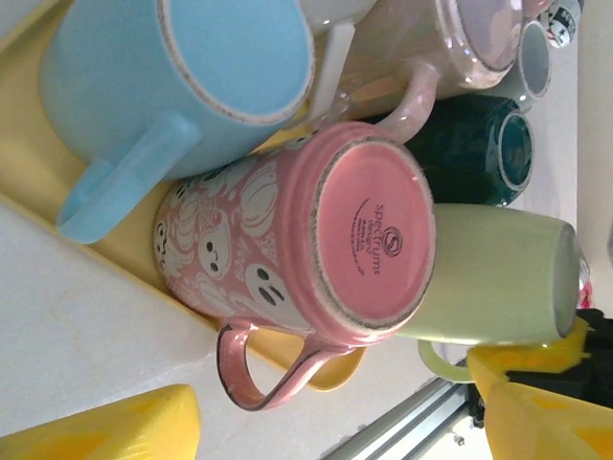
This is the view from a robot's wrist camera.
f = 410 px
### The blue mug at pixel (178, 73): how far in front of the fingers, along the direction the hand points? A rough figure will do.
Something like 6 centimetres.

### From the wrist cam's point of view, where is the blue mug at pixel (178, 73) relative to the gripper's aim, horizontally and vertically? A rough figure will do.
Adjust 5 centimetres to the left and 7 centimetres up.

